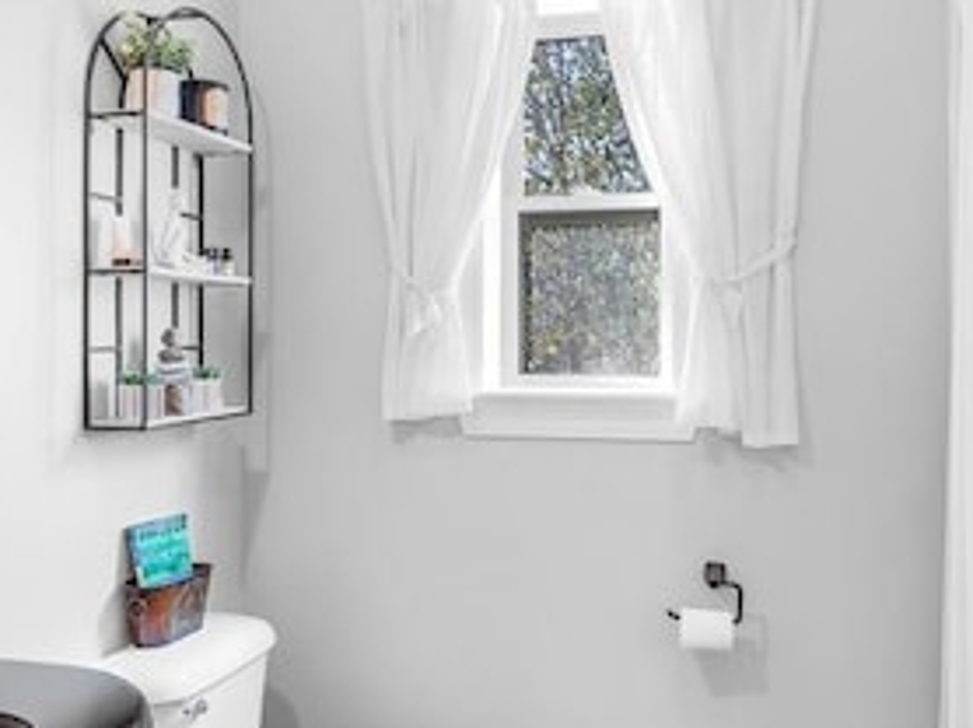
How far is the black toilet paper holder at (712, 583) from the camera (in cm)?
220.5
